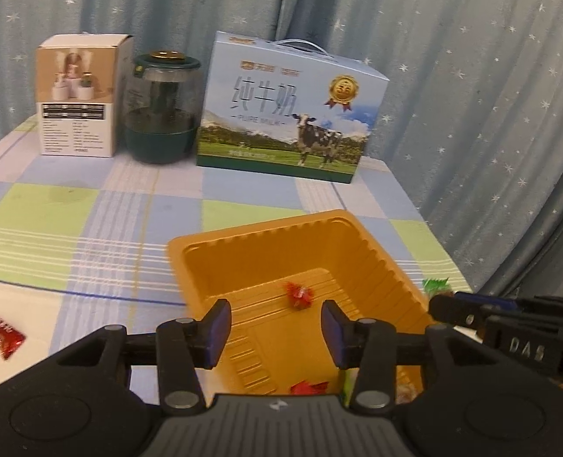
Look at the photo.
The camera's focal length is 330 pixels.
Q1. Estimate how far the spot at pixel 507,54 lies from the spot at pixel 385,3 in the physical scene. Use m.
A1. 0.415 m

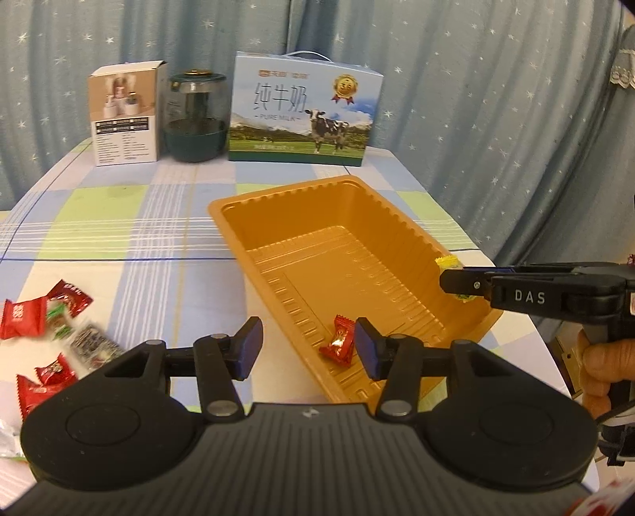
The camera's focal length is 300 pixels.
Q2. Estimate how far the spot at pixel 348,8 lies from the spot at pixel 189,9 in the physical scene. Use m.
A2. 0.373 m

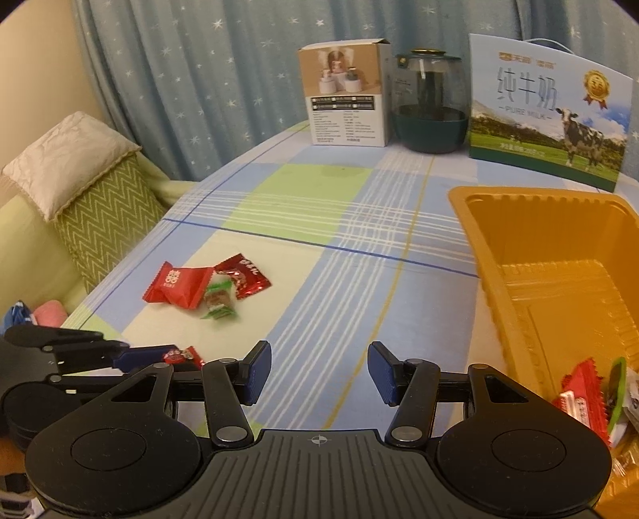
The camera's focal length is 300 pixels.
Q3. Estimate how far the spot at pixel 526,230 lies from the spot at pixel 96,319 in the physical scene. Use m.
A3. 0.447 m

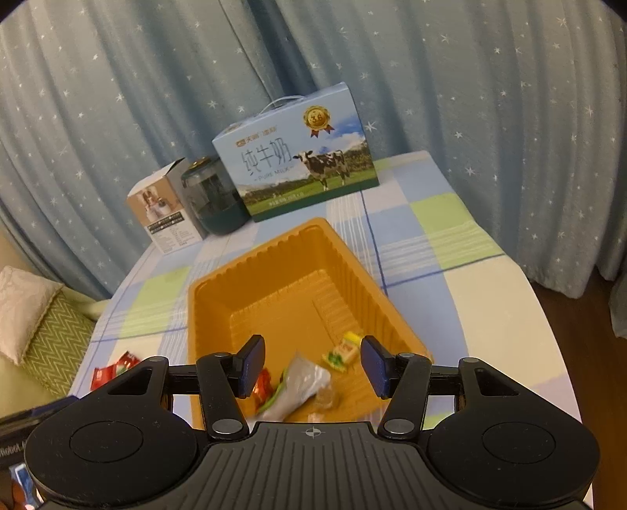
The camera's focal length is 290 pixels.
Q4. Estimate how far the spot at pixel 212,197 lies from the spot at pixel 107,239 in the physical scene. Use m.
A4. 0.726 m

